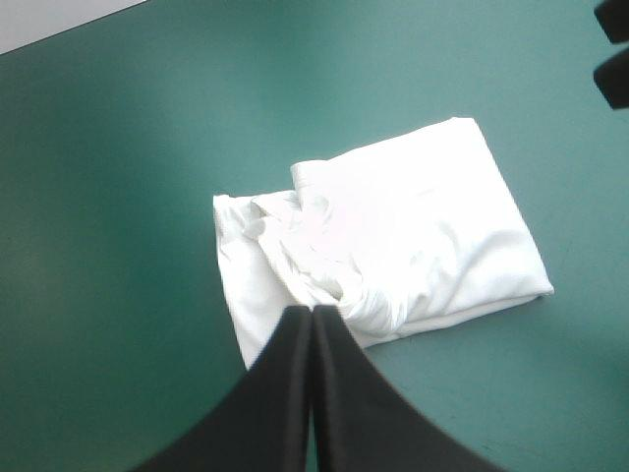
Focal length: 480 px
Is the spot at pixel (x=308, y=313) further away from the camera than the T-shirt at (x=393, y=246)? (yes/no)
no
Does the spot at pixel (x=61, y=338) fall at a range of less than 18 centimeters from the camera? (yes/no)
no
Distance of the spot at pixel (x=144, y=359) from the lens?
approx. 405 millimeters
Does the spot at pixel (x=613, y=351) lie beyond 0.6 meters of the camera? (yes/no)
no
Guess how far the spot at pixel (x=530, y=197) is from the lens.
approx. 449 millimeters
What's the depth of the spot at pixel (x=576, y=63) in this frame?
approx. 501 millimeters
